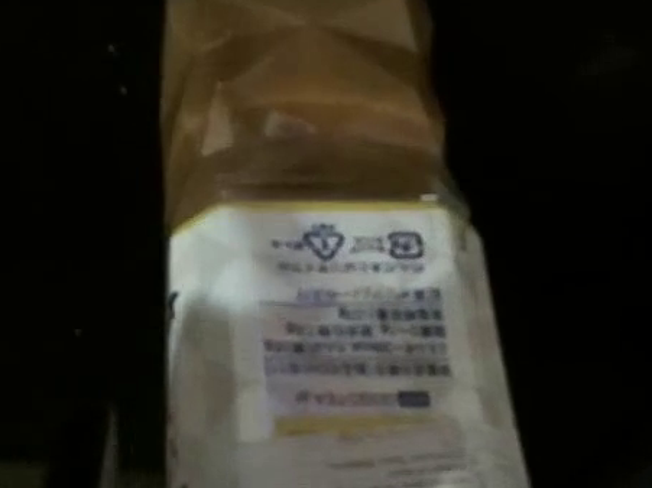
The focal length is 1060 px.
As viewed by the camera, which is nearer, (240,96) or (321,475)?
(321,475)

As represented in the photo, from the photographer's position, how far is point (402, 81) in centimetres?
22.4

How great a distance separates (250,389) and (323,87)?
0.228 feet

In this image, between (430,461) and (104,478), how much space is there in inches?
2.35

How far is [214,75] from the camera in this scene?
0.22m

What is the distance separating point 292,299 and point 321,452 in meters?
0.03

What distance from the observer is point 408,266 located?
0.19 metres

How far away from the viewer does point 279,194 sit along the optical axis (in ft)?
0.65

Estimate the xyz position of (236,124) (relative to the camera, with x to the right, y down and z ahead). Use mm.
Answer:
(-18, -23, 209)

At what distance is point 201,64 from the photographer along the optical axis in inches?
8.77

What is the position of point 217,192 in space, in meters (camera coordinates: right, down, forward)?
(-0.021, -0.009, 0.199)

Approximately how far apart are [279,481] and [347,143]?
0.07 meters

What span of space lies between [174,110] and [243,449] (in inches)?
3.34

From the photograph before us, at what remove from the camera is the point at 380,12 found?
0.24 meters

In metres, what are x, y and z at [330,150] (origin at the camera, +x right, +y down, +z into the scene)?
(0.000, -0.018, 0.207)

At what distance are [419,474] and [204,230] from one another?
60mm

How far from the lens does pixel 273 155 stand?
20.4cm

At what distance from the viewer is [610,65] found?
0.953ft

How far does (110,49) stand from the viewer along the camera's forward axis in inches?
10.46

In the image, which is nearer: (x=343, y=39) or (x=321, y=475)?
(x=321, y=475)
